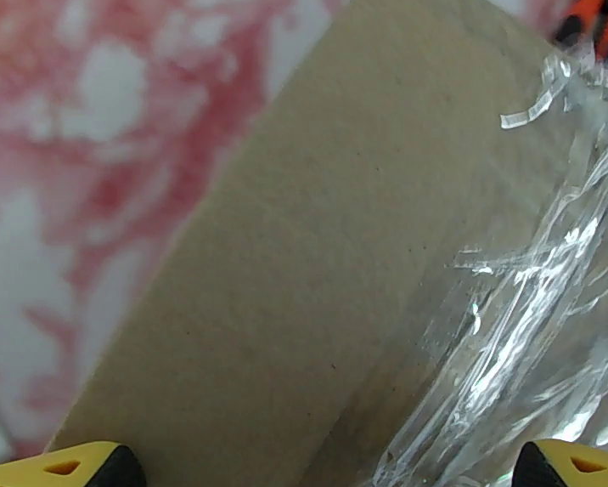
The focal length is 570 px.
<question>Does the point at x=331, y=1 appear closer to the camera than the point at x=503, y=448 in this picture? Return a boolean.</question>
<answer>false</answer>
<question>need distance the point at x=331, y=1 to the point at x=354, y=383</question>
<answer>around 0.216 m</answer>
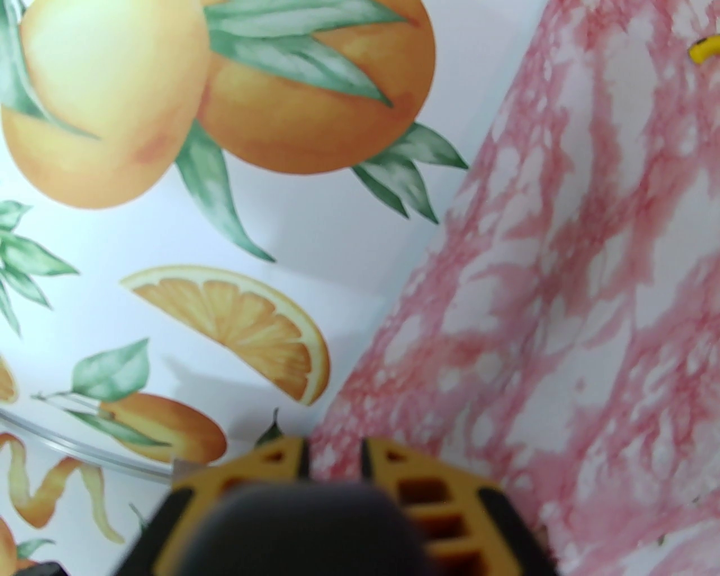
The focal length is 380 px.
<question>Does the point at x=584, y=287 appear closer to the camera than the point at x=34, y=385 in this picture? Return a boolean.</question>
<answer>true</answer>
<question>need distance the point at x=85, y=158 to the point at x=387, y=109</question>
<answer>around 0.351 m</answer>
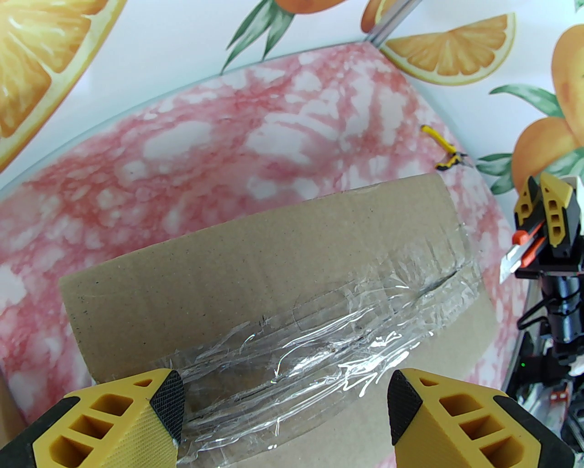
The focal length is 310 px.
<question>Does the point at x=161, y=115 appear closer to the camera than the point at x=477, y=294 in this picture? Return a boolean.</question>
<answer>false</answer>
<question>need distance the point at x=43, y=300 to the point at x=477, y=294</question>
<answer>around 0.346 m</answer>
